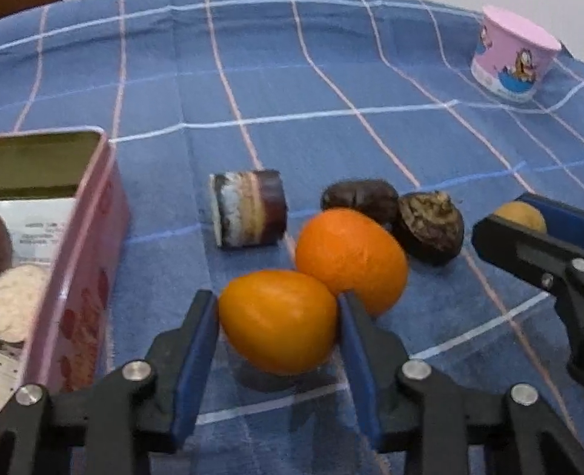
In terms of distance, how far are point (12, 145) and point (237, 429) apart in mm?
171

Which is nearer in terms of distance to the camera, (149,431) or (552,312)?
(149,431)

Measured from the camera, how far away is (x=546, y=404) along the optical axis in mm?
62

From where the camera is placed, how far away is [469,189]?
0.217 meters

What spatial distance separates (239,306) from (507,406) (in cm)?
7.9

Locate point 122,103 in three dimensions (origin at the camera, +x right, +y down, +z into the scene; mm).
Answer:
(-131, -102, 251)

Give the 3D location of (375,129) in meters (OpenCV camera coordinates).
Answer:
(0.061, -0.076, 0.253)

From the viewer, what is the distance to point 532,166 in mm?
251

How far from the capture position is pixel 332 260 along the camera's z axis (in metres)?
0.128

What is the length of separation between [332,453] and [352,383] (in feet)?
0.150

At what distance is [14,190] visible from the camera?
17.0 cm

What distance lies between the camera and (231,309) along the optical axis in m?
0.111

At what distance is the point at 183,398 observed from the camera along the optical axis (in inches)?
2.92

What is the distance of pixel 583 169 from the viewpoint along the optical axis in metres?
0.263

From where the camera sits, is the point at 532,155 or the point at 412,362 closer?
the point at 412,362

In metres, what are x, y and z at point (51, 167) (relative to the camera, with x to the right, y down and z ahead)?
(-0.126, -0.034, 0.162)

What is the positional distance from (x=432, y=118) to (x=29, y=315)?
0.961 ft

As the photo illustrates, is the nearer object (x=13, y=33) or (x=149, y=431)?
(x=149, y=431)

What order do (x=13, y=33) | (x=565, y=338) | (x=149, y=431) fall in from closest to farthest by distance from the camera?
(x=149, y=431) < (x=565, y=338) < (x=13, y=33)

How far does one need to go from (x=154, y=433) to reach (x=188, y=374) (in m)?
0.018

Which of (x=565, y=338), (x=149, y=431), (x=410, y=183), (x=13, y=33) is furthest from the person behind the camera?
(x=13, y=33)

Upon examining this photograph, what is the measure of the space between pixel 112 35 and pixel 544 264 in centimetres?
37.3

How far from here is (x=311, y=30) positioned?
13.22 inches
